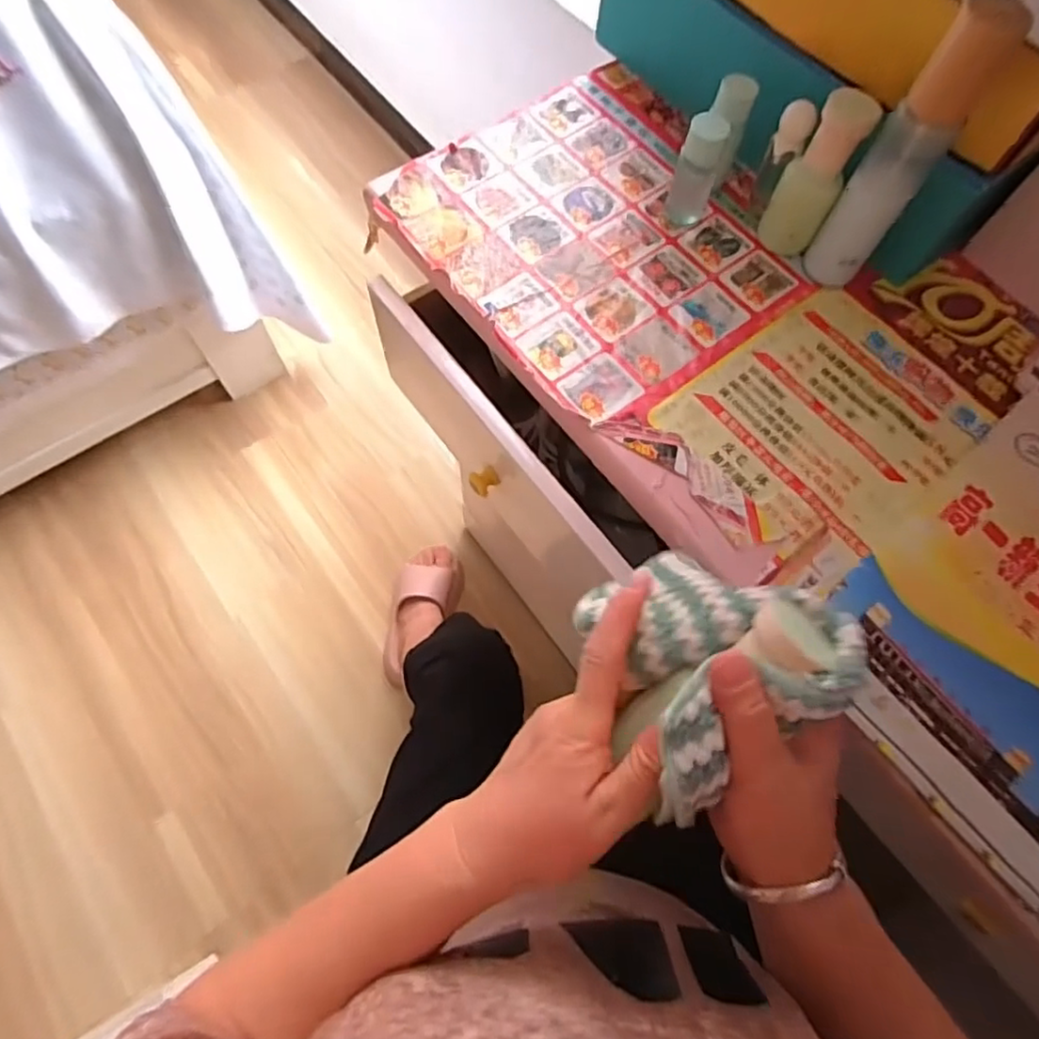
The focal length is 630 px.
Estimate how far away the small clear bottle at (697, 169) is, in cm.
45.7
